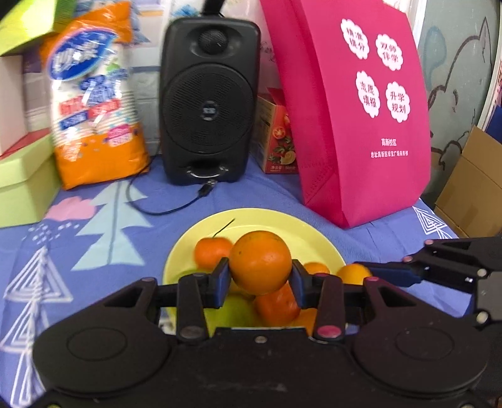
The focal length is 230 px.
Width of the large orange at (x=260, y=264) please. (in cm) about 3.6cm
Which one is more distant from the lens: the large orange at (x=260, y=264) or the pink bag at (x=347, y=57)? the pink bag
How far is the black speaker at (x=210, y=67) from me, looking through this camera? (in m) about 0.234m
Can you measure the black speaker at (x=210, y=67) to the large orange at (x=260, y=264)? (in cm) about 23.0cm
